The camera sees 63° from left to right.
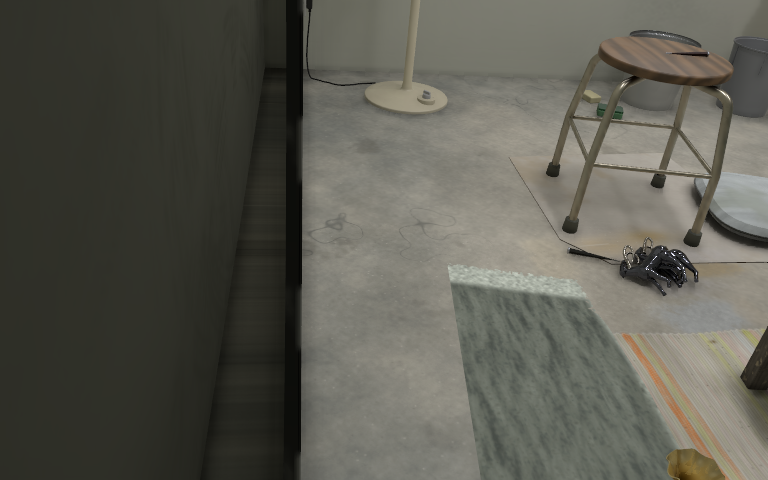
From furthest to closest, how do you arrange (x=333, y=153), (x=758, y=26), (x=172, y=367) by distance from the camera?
1. (x=758, y=26)
2. (x=333, y=153)
3. (x=172, y=367)

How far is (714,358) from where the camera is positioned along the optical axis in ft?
4.39

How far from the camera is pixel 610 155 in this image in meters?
2.17

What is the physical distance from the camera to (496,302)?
1446mm

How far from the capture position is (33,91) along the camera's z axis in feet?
1.24

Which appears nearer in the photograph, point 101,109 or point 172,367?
point 101,109

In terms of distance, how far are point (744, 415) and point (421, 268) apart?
0.73 meters

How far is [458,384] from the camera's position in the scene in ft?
4.02

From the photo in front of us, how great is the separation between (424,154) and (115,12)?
1573 millimetres

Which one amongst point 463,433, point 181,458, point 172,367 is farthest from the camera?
point 463,433

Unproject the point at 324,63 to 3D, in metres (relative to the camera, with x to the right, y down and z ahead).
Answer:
(-0.252, -0.746, 2.667)

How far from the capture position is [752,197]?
1.84m

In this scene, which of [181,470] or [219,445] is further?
[219,445]

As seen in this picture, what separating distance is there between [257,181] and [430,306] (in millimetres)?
706

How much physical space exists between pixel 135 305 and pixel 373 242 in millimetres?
1028

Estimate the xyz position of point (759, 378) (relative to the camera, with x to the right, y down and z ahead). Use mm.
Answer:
(743, 274, 1248)

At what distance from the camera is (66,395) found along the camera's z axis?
43.4 cm

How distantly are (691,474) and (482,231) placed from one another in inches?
37.98

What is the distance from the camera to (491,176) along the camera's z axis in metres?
1.98

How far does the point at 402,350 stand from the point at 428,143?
3.350 ft

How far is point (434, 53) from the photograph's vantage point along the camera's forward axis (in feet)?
8.83

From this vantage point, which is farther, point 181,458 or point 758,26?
point 758,26

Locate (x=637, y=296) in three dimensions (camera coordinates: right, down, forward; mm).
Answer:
(607, 135, 1510)
